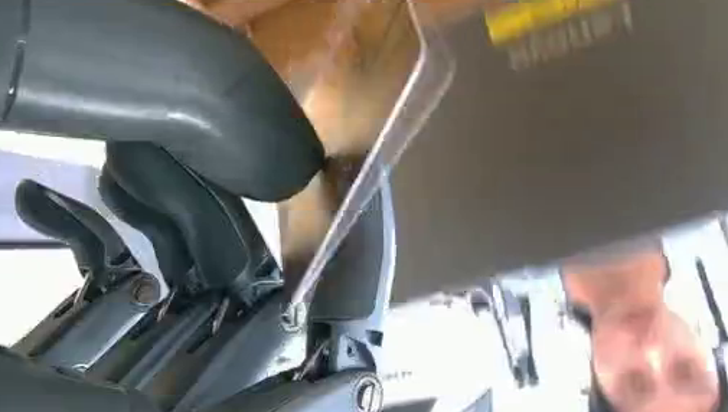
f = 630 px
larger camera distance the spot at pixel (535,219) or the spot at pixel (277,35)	The spot at pixel (535,219).
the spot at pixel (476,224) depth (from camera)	31.8cm.
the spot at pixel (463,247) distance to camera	31.7cm.
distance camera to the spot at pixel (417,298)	31.8cm.
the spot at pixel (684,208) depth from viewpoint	28.6cm.
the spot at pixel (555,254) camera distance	30.0cm.
